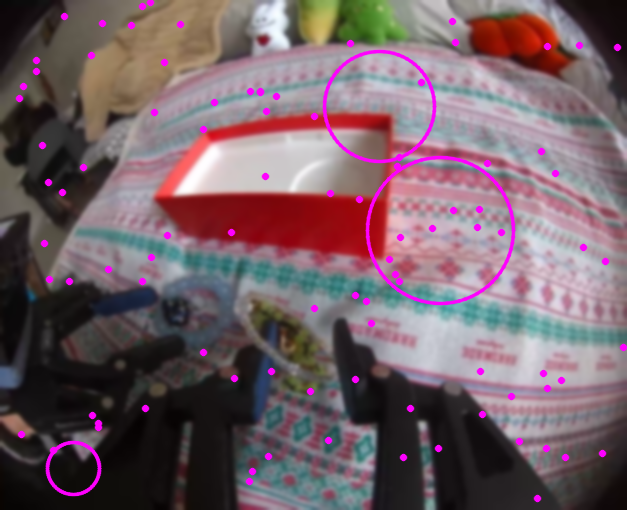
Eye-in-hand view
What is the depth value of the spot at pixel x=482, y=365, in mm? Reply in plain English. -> Close to 105 mm.
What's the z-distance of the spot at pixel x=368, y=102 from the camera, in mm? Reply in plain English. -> Roughly 241 mm.
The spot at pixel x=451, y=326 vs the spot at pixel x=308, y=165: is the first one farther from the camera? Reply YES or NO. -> NO
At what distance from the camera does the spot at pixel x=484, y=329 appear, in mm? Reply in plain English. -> It's about 114 mm away.
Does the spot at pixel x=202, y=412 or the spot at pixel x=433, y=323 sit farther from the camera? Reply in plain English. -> The more distant is the spot at pixel x=433, y=323.
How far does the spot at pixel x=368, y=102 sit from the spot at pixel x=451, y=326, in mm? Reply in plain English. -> Estimated: 264 mm.
